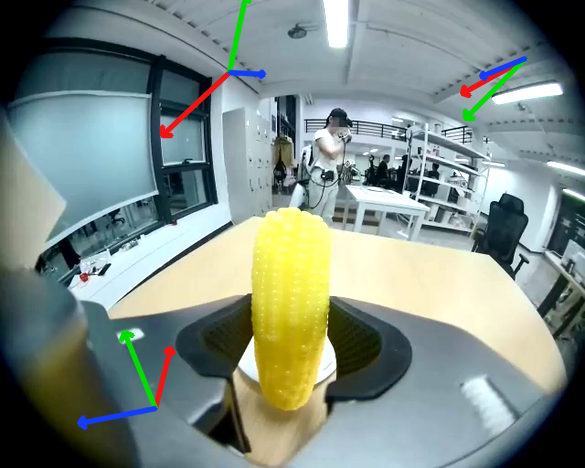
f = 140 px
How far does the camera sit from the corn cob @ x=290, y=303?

2.8 inches or so.

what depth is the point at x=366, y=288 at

8.9 inches, roughly.

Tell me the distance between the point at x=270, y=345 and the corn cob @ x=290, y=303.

The distance is about 1.5 inches.

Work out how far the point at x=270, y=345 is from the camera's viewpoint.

Looks like 2.9 inches.

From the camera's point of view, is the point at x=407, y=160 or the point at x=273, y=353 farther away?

I'd go with the point at x=407, y=160.

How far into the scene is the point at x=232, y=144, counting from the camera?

It's roughly 67.7 inches from the lens.

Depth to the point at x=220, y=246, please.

13.5 inches from the camera.

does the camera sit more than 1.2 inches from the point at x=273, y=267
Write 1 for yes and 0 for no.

1

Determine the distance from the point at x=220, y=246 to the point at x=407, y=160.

I'd say 137.6 inches.

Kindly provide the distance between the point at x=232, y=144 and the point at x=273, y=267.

Straight line: 88.1 inches.

